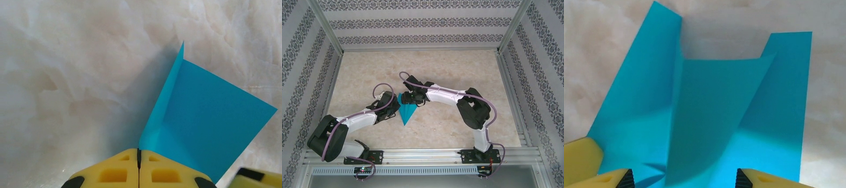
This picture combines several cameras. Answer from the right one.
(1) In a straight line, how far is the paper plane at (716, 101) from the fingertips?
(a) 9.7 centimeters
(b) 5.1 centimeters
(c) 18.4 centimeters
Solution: b
